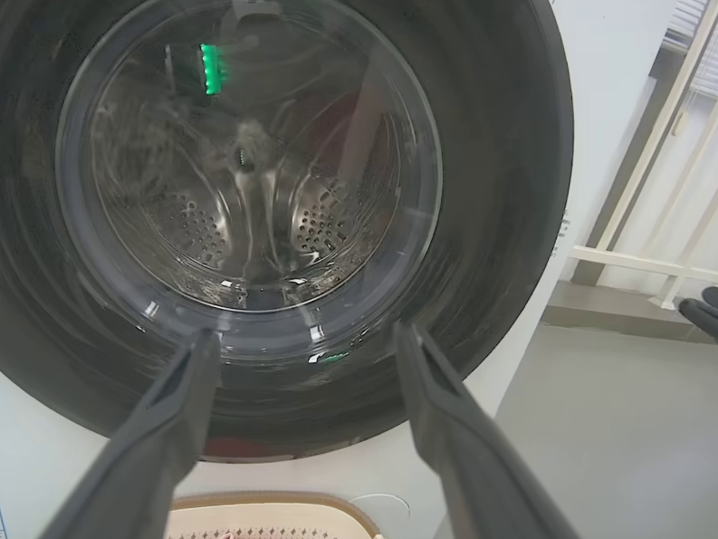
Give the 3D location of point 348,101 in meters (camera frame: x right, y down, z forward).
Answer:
(-0.008, -0.130, 0.348)

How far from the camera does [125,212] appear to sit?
361mm

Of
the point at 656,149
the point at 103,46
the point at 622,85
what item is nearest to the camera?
the point at 103,46

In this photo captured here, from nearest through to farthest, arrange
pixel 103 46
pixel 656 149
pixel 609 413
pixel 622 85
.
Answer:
pixel 103 46, pixel 622 85, pixel 609 413, pixel 656 149

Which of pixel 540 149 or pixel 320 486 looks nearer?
pixel 540 149

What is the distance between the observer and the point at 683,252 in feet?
5.612

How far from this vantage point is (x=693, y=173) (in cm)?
158.8

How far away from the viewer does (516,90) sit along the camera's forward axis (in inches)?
12.58

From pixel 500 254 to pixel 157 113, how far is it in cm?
29.5

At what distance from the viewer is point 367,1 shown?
295mm

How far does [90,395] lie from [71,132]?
0.207 metres

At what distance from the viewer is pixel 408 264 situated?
0.404 m

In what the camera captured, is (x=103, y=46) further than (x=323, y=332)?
No

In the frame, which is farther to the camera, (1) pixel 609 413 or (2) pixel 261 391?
(1) pixel 609 413

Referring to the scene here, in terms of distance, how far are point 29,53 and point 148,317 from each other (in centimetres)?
21.6

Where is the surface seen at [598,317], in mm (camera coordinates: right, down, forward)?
(813, 166, 1544)

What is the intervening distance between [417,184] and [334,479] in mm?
337

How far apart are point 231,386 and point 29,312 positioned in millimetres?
170

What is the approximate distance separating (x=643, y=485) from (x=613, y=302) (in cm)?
92.6

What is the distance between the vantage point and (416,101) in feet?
1.118

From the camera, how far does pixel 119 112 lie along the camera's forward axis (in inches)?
12.58

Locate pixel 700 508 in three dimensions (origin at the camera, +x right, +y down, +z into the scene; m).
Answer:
(0.646, 0.452, 0.831)

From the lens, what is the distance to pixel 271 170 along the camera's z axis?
37.4cm
